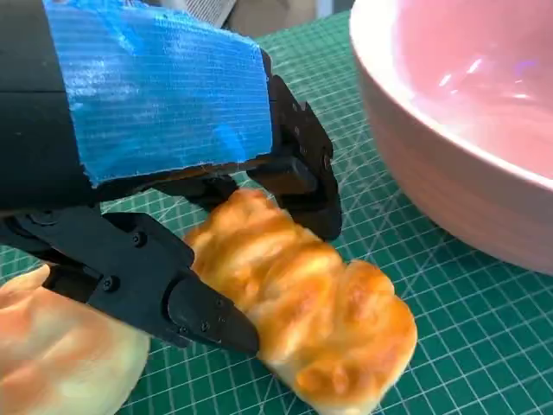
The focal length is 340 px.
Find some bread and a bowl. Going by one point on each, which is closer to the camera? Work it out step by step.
Bread: at (337, 330), depth: about 12.4 cm
Bowl: at (455, 73), depth: about 21.7 cm
Compare the depths: 12.4 < 21.7
Answer: bread
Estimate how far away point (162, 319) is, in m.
0.084
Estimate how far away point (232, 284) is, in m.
0.138
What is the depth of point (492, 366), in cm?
14.4
